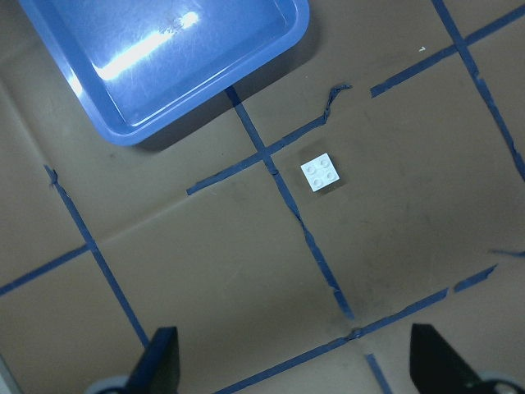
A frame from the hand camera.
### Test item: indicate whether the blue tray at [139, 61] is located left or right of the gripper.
left

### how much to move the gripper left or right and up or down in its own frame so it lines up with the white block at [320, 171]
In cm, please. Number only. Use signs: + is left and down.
(-4.8, -5.7)

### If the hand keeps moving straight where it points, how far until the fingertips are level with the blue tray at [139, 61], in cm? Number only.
29.7

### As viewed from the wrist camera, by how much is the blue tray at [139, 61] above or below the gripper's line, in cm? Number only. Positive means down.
-18.0

